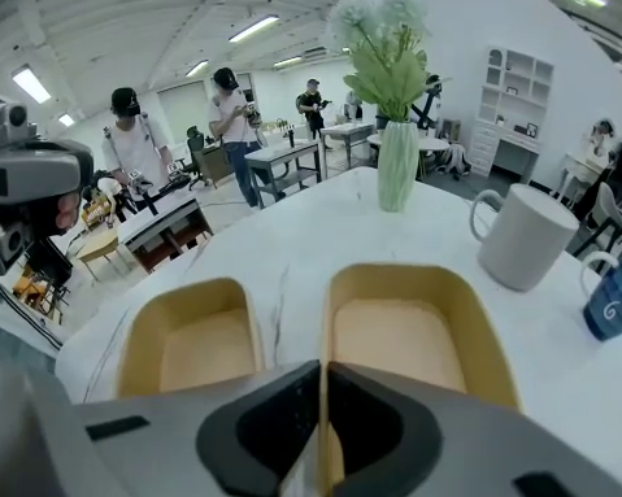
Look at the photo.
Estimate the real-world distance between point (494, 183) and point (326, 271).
About 122.7 in.
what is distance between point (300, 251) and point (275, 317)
About 3.6 in.
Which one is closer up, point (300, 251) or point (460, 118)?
That would be point (300, 251).
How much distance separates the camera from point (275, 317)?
It's roughly 6.9 in from the lens.
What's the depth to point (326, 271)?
I'd say 8.2 in.
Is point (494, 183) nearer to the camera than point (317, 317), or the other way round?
It looks like point (317, 317) is nearer.
